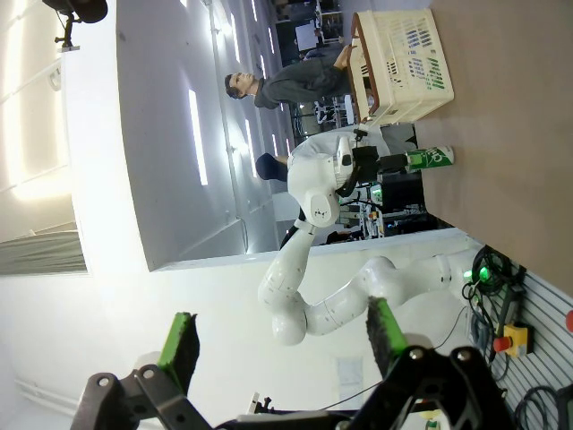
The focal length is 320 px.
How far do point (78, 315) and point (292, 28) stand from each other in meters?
7.050

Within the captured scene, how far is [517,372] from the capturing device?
65.1 cm

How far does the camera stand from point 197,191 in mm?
3046

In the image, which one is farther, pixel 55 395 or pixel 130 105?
pixel 55 395

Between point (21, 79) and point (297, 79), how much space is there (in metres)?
3.134

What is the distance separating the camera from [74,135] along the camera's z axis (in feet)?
6.555

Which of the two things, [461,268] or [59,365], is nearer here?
[461,268]

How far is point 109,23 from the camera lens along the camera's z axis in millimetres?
1905

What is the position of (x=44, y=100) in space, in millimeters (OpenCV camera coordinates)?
(-2488, -1252, 2512)

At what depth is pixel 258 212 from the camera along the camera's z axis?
483.9cm

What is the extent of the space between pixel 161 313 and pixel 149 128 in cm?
141.9

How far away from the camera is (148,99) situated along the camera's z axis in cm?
232.4

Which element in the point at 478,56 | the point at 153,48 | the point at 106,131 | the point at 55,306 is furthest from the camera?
the point at 153,48

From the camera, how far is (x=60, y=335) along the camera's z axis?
223.3 cm

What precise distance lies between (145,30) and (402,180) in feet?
8.736

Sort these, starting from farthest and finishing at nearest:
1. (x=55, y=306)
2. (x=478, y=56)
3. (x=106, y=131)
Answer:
(x=55, y=306) > (x=106, y=131) > (x=478, y=56)

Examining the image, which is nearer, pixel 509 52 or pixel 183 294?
pixel 509 52

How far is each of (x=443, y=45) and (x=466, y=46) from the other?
4.98 inches

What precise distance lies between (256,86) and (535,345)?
6.742 ft

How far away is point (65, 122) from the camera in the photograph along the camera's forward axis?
1993 mm

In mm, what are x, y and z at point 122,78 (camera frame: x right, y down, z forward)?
(-1190, -1053, 2003)

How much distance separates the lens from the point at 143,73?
227.5 cm

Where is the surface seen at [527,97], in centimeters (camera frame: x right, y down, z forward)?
(38.4, -19.5, 37.4)
